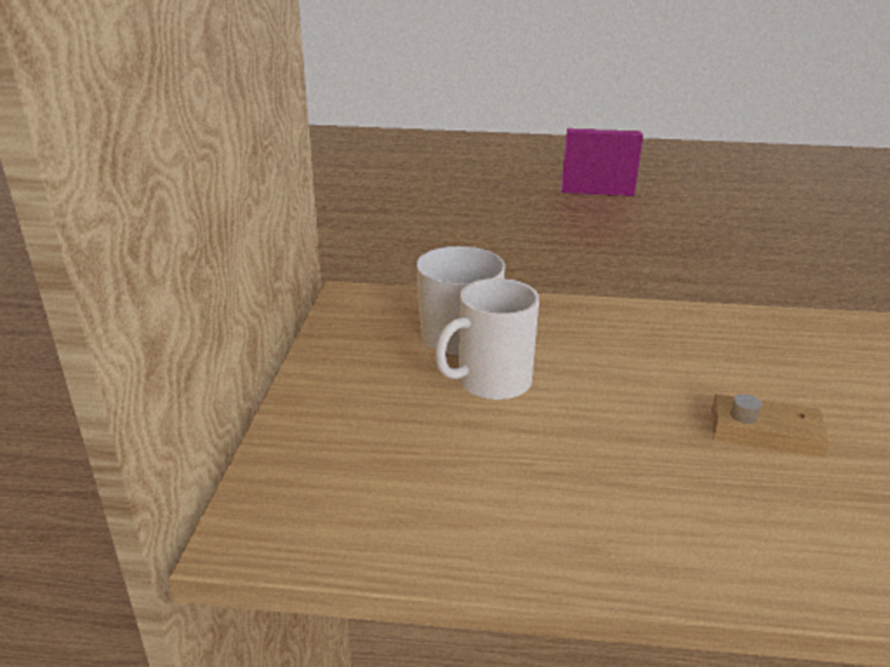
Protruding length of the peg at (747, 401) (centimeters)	1.7 cm
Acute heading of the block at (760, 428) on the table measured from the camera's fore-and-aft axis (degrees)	76 degrees
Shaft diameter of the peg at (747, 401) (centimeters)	2.5 cm
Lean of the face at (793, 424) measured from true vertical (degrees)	89 degrees
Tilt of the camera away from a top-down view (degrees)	60 degrees
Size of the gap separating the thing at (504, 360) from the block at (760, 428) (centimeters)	18.4 cm
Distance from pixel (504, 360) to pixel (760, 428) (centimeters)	24.8 cm
